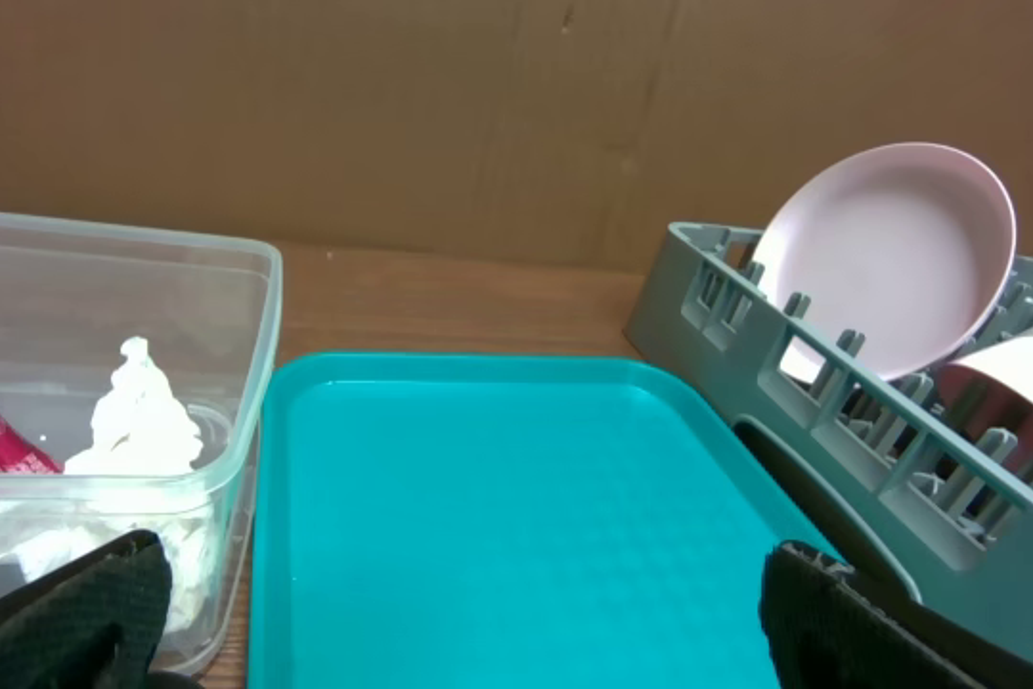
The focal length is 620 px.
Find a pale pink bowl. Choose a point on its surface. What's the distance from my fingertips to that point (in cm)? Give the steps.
Where the fingertips would meet: pixel (461, 566), depth ≈ 9.5 cm
Pale pink bowl: pixel (890, 238), depth ≈ 44.2 cm
Forward = object depth − fingertip depth = 44.2 − 9.5 = 34.7 cm
Right of the fingertips ≈ 30.4 cm
Down from the fingertips ≈ -11.2 cm
Total distance = √(forward² + right² + down²) = √(34.7² + 30.4² + (-11.2)²) = 47.5 cm
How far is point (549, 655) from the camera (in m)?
0.269
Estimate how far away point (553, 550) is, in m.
0.321
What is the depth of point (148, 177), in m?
0.543
